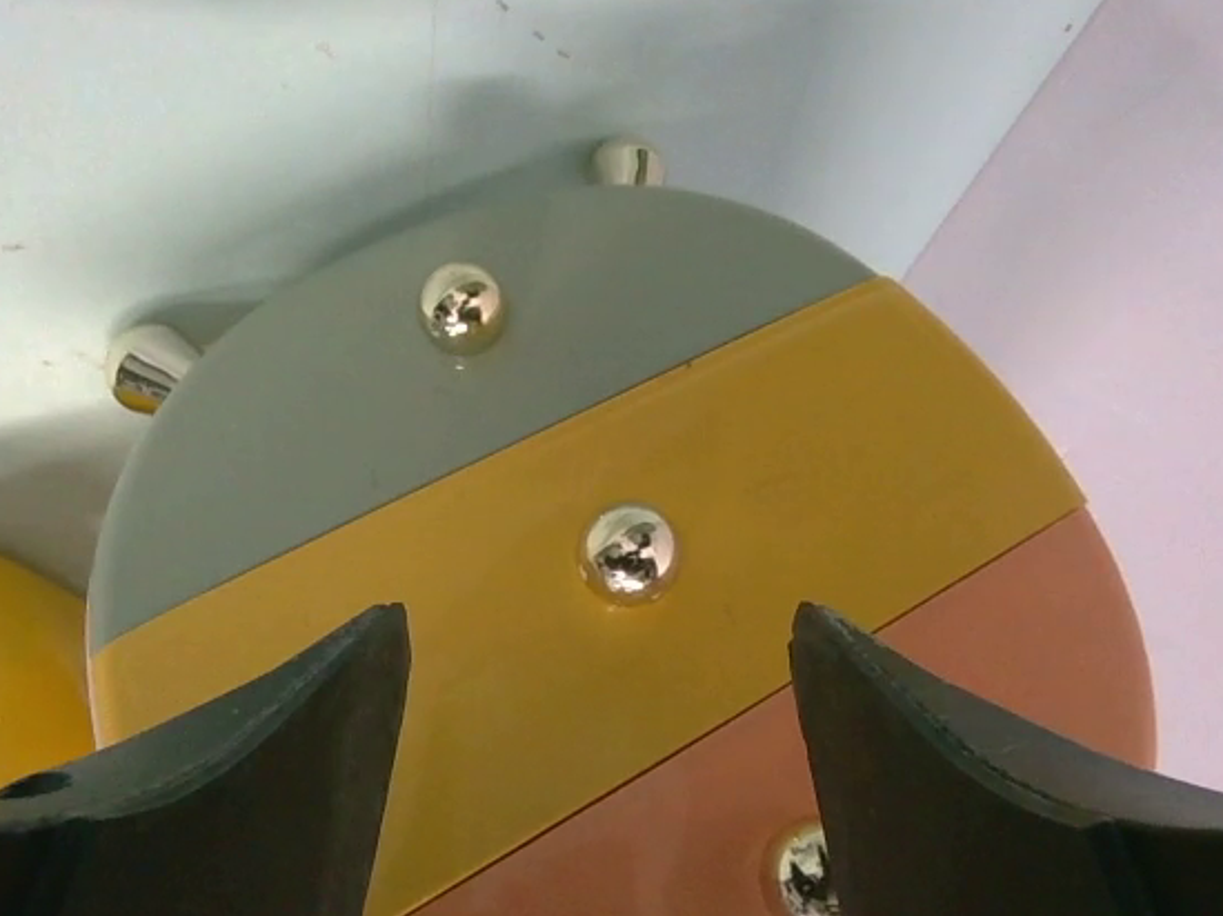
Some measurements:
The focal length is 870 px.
The small shiny round metal knob at 463,303 is approximately 0.8 inches in width.
